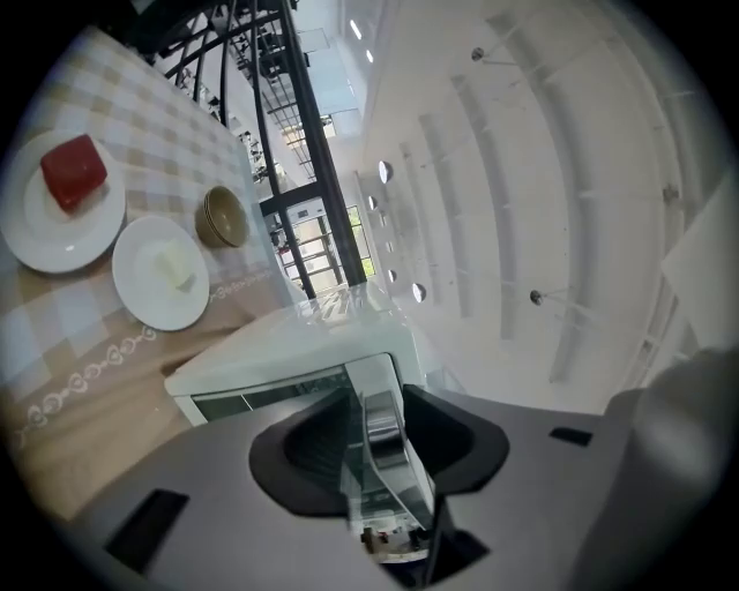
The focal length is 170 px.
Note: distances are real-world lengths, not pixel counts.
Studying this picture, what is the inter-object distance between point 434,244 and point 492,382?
12.304 ft

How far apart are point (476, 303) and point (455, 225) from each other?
6.440ft

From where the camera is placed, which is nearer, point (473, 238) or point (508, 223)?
point (508, 223)

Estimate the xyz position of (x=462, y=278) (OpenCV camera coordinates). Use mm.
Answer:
(2336, -514, 4213)

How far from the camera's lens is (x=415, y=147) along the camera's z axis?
376.4 centimetres

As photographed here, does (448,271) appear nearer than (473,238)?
No

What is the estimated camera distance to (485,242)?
10.258 ft

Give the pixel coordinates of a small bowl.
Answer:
(222, 216)

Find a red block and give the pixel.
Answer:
(73,174)

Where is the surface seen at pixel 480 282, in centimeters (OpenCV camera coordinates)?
(249.5, -37.7, 362.7)

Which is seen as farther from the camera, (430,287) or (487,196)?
(430,287)

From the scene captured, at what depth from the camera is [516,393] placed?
86.91 inches

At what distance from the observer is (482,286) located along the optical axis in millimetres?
3630

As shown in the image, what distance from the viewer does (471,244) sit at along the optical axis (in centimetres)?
354.9

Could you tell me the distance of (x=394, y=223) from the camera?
6067 millimetres

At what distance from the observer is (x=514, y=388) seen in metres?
2.29

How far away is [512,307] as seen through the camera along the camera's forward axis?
9.499ft

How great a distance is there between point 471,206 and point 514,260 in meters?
1.45

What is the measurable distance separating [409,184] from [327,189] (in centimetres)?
509.5
